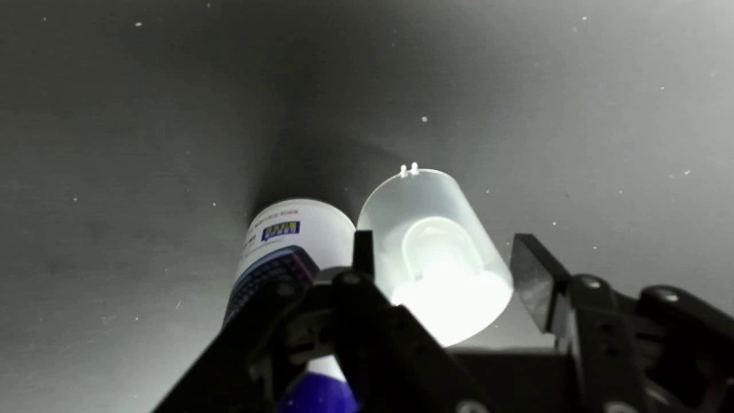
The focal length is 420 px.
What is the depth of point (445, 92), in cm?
18.8
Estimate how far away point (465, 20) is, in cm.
17.0
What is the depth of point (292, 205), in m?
0.210
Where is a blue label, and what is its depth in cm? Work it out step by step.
Location: (287, 228)
Opposite edges: (262, 234), (299, 225)
Size in pixels = √((299 - 262)² + (234 - 225)²) = 38 px
Physical size ≈ 1.8 cm
Distance = focal length · physical size / size in pixels = 420 · 1.8 / 38 = 19.9 cm
